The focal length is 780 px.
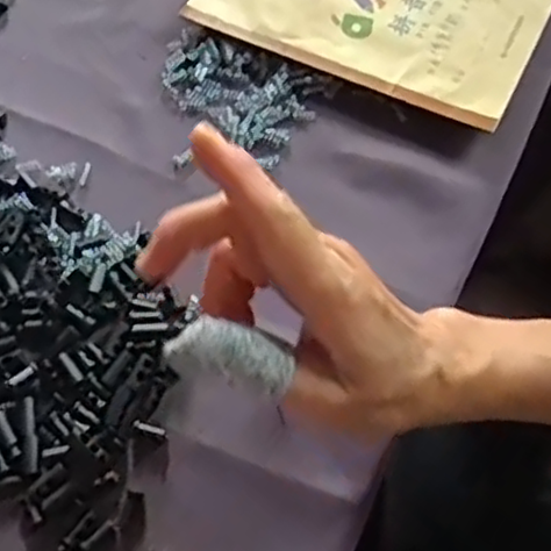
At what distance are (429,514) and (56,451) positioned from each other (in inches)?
9.47

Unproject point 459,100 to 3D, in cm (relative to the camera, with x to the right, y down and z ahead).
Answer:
(10.7, -10.2, 43.9)

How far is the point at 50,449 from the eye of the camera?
0.381 metres

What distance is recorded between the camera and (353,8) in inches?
18.59

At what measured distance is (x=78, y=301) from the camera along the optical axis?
0.408 meters

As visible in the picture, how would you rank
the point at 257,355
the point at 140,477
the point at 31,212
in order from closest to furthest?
the point at 257,355 < the point at 140,477 < the point at 31,212

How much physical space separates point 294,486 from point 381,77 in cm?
23.2

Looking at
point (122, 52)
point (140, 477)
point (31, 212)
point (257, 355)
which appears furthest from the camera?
point (122, 52)

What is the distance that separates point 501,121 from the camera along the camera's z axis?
0.431m

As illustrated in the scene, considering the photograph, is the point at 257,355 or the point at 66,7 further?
the point at 66,7

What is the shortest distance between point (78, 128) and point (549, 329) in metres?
0.288

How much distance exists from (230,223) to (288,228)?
22mm

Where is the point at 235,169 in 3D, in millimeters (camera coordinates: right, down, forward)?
(-14, -38, 275)

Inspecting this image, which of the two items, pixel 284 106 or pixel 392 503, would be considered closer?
pixel 284 106

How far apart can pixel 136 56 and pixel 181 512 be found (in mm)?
272

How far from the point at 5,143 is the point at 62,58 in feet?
0.232

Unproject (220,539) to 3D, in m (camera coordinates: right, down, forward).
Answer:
(-0.024, 0.115, 0.366)

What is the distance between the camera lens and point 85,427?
385 mm

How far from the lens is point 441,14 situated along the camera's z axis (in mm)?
466

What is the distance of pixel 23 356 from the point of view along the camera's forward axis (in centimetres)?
39.8

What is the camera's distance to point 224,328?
0.282 metres

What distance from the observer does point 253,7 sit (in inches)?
18.64

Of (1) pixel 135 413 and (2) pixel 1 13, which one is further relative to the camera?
(2) pixel 1 13
